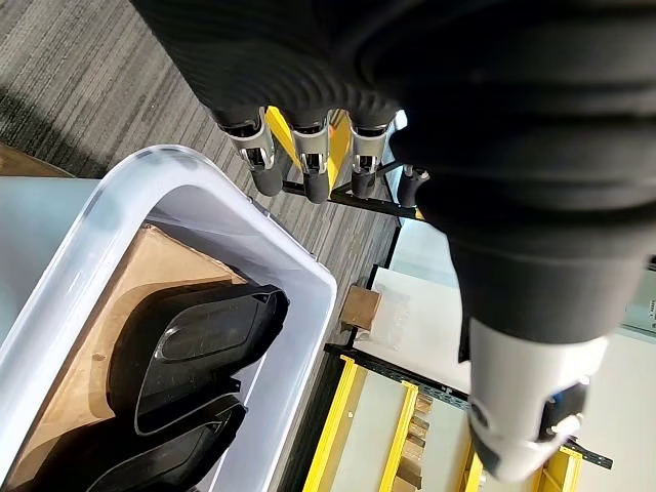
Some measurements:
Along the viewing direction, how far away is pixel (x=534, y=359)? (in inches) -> ~2.5 in
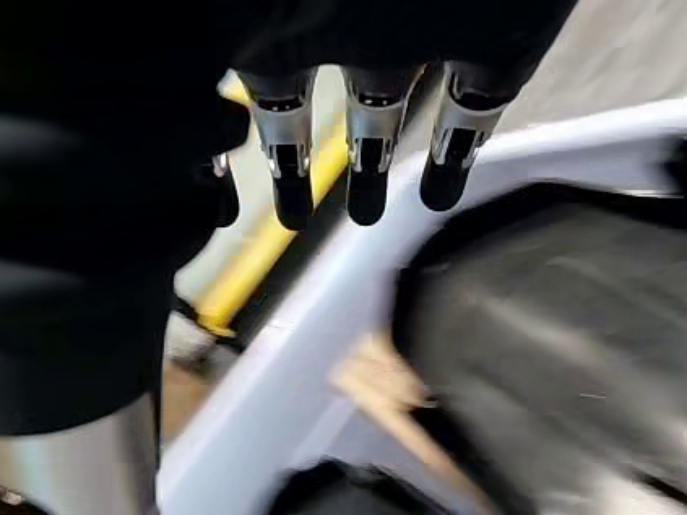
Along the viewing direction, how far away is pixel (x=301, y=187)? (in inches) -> ~7.2 in
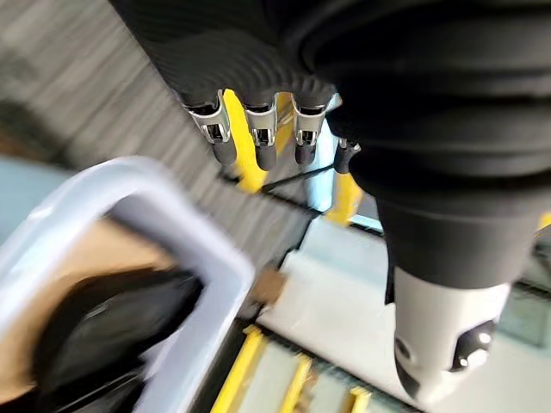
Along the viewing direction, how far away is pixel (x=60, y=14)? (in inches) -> ~22.4 in
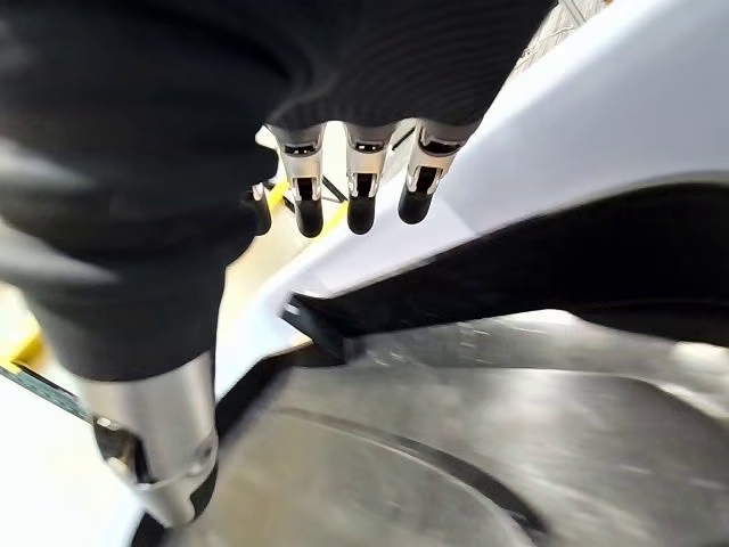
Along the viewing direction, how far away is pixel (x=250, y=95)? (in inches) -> ~2.0 in
